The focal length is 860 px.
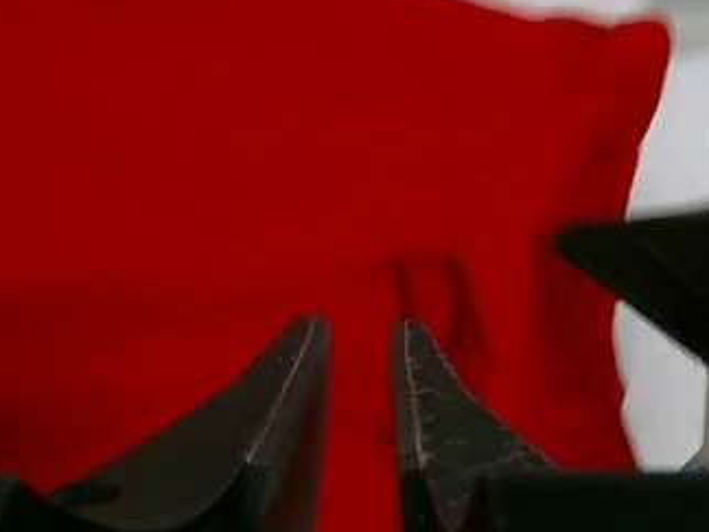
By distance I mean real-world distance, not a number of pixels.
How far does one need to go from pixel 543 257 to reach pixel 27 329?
271 millimetres

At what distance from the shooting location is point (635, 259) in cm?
37.4

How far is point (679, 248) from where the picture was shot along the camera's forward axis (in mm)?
371

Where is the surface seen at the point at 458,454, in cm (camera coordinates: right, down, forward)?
(1.1, 1.9, 8.7)

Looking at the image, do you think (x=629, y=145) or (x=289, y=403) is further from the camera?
(x=629, y=145)

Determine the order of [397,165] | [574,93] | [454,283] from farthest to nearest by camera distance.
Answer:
[574,93]
[454,283]
[397,165]

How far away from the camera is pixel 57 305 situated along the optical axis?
0.666ft

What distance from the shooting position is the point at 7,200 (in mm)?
188

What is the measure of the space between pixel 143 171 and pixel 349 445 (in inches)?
5.05

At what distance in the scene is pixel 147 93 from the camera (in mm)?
214

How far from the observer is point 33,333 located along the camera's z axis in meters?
0.201

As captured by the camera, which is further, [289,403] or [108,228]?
[108,228]

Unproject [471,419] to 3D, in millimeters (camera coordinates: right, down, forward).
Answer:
(13, 17, 97)

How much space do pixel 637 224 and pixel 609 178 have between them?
8.7 cm

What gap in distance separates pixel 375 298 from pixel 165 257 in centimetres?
10.1

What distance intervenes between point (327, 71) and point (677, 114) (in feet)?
1.314

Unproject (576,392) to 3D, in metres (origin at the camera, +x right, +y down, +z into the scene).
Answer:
(0.119, 0.068, 0.457)

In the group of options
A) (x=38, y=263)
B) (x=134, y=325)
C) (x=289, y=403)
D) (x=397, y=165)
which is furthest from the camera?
(x=397, y=165)

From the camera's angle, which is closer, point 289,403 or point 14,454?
point 289,403

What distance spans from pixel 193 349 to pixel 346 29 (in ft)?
0.367

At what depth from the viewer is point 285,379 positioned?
112 millimetres

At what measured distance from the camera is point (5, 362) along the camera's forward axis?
0.643ft

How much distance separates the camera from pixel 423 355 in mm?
122
